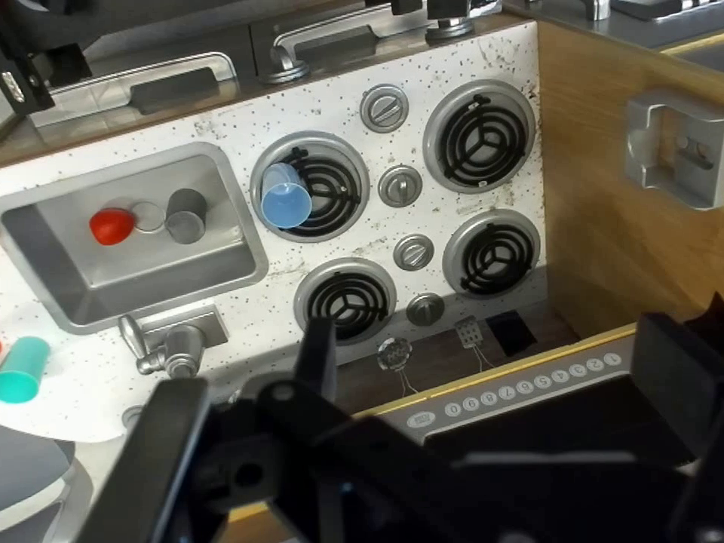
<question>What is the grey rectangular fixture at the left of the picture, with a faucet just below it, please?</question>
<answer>It is a toy kitchen sink.</answer>
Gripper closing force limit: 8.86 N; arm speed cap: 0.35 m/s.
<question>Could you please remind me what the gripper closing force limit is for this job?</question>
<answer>8.86 N</answer>
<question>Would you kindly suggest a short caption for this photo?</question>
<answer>Toy kitchen viewed from a robot gripper</answer>
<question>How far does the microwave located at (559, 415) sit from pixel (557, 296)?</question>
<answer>~12.1 inches</answer>
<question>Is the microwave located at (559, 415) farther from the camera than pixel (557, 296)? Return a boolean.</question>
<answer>false</answer>
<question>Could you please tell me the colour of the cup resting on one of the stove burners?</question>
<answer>The cup on the burner is blue.</answer>
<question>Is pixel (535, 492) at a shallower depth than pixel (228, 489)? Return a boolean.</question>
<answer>true</answer>
